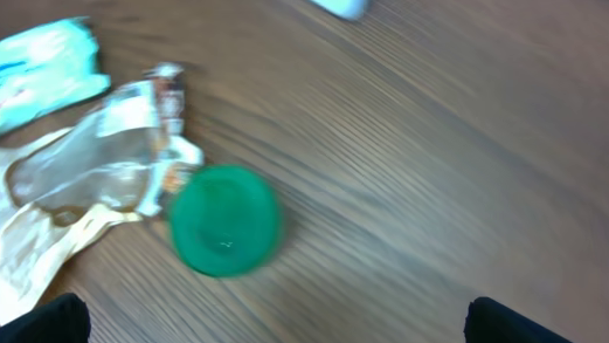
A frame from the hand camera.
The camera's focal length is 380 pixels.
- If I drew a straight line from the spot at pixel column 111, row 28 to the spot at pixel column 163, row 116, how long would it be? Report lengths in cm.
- roughly 12.7 cm
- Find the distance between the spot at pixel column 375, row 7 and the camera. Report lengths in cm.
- It's roughly 33.5 cm from the lens.
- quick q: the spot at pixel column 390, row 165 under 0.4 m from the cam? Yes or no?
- yes
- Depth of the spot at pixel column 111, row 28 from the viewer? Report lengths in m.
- About 0.338 m.
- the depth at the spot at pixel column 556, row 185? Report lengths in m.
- About 0.301 m.
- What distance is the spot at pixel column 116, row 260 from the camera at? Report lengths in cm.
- The depth is 29.6 cm.
